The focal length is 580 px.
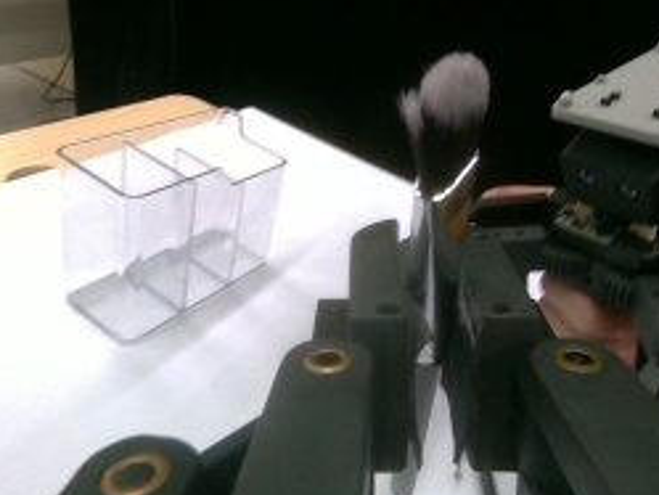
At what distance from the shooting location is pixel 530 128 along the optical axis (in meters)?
0.99

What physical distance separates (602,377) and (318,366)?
3.3 cm

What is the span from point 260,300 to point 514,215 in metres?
0.19

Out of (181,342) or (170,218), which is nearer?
(170,218)

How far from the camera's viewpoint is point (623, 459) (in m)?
0.05

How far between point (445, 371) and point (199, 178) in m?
0.25

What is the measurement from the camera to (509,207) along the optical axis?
0.898ft

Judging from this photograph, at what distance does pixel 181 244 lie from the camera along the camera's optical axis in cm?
33.2

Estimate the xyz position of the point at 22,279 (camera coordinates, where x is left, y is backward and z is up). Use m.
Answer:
(0.188, -0.365, -0.019)

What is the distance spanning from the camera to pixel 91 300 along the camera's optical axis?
34.4cm

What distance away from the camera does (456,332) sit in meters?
0.08

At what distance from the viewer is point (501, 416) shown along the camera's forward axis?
77 mm

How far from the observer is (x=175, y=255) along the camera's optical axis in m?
0.33

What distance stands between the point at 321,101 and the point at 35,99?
991mm

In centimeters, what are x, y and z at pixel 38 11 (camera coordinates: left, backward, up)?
(75.7, -152.8, 61.6)

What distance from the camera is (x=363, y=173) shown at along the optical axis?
0.58 meters

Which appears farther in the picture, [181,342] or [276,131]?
[276,131]

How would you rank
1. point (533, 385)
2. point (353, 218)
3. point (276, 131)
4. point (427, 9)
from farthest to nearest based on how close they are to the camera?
point (427, 9) > point (276, 131) > point (353, 218) > point (533, 385)

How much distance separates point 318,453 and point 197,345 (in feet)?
1.01

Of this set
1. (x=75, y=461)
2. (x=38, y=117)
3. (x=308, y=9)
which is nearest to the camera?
(x=75, y=461)

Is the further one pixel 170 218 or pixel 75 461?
pixel 170 218

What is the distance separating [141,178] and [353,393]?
30.0cm

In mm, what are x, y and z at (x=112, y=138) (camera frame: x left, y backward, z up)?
(121, -328, 61)
